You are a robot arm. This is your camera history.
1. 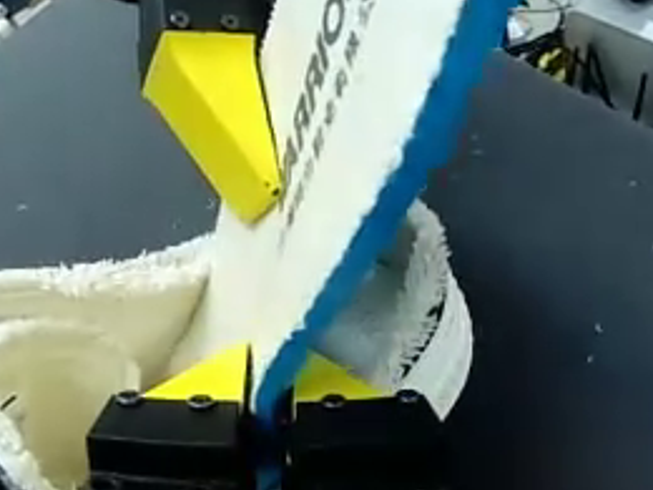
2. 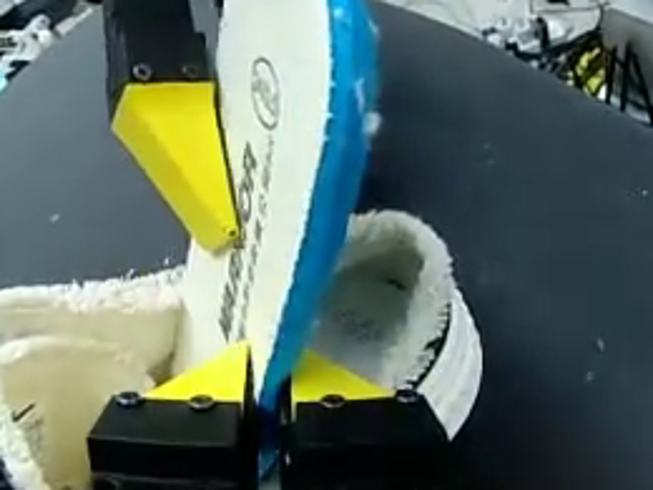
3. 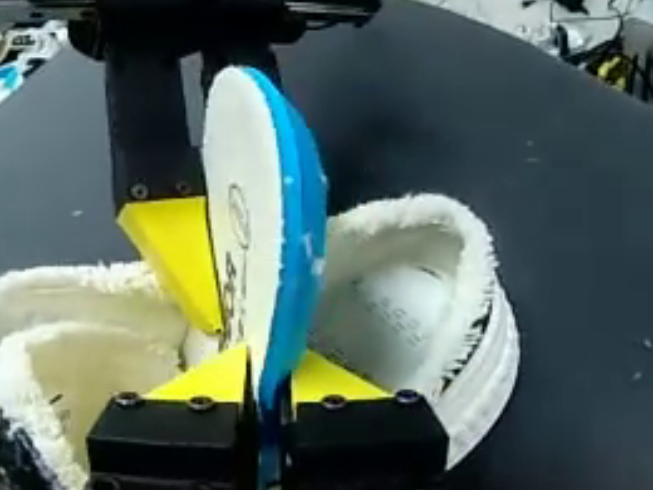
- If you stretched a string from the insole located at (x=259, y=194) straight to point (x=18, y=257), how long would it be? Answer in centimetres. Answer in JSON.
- {"answer_cm": 27.7}
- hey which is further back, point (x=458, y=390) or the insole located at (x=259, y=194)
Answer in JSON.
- {"answer": "point (x=458, y=390)"}
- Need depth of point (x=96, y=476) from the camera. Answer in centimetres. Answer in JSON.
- {"answer_cm": 7.6}
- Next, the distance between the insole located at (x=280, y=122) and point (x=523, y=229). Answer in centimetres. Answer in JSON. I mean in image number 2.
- {"answer_cm": 12.9}
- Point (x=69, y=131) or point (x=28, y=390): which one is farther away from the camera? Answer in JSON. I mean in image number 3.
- {"answer": "point (x=69, y=131)"}
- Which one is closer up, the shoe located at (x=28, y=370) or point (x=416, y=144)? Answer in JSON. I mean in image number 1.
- {"answer": "point (x=416, y=144)"}
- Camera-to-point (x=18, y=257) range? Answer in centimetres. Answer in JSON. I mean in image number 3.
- {"answer_cm": 30.6}
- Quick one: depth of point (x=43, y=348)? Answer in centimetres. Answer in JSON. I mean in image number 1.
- {"answer_cm": 11.6}
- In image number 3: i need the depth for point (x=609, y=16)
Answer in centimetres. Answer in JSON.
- {"answer_cm": 124.7}
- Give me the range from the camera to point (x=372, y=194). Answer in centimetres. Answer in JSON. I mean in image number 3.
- {"answer_cm": 22.8}
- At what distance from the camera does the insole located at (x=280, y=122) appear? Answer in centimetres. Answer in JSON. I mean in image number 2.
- {"answer_cm": 9.4}
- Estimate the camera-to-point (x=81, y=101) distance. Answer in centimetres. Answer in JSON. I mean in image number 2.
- {"answer_cm": 39.0}
